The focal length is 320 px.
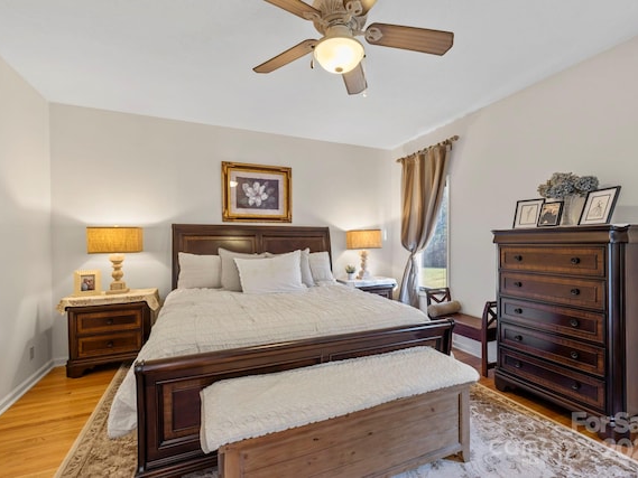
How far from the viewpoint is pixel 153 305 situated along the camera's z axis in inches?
128

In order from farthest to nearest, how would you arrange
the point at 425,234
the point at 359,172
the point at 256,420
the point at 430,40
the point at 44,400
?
the point at 359,172 → the point at 425,234 → the point at 44,400 → the point at 430,40 → the point at 256,420

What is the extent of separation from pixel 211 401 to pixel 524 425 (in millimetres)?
2059

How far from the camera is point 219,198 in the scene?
4017mm

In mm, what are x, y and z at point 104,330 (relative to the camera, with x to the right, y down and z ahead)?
(-2055, 883, 3136)

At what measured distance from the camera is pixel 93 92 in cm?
314

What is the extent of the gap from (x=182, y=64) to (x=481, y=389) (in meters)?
3.67

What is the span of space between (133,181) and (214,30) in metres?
2.16

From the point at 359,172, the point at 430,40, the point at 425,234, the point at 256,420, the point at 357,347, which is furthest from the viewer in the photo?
the point at 359,172

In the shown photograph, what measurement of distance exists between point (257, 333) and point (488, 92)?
3.00m

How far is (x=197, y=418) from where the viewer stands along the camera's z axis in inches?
69.6

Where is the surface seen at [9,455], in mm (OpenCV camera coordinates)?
(-1850, 1296, 1971)

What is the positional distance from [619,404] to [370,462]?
165 cm

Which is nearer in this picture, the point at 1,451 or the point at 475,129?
the point at 1,451

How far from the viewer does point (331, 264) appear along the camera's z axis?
15.0 feet

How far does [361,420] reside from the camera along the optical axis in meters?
1.56

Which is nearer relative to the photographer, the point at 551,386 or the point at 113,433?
the point at 113,433

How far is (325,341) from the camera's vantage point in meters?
2.00

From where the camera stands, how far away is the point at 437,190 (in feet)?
12.5

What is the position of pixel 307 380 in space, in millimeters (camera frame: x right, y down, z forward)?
(-58, 758, 1716)

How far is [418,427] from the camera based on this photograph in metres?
1.68

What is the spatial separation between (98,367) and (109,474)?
1872mm

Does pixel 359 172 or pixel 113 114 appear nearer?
pixel 113 114
